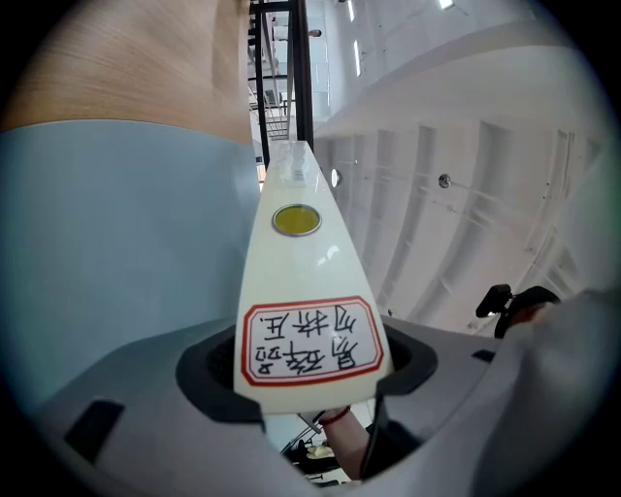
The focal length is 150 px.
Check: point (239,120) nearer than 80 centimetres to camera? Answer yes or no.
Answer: yes
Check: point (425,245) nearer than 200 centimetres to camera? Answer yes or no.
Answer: no
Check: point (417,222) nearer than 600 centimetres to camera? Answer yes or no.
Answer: yes
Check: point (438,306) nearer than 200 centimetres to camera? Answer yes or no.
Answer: no
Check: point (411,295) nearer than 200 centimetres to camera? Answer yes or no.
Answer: no
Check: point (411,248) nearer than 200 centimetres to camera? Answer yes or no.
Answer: no
